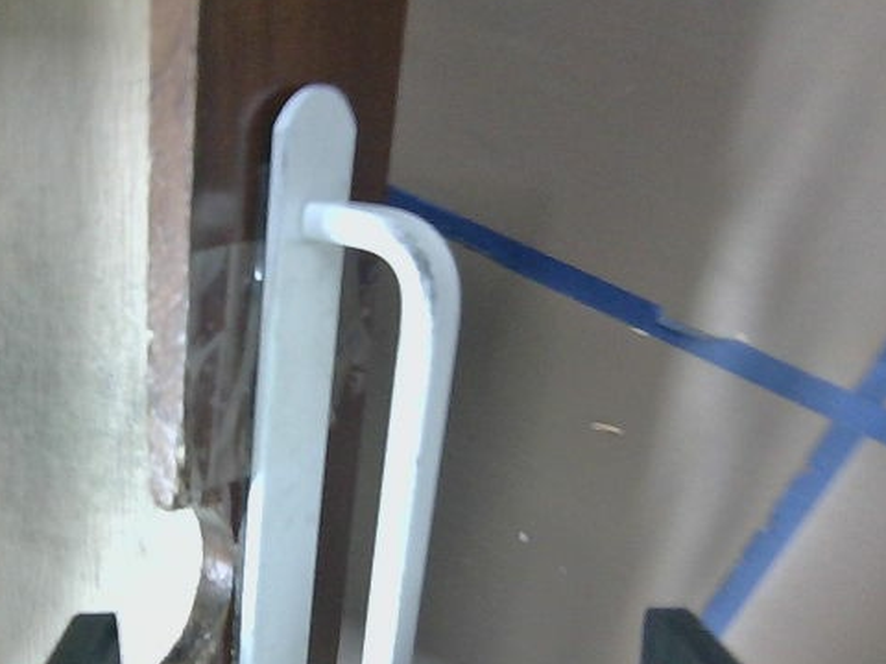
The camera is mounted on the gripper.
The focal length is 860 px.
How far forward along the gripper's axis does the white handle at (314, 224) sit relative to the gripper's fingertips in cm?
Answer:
1.6
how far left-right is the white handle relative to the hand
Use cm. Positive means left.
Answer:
1.2
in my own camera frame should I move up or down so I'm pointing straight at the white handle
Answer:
up
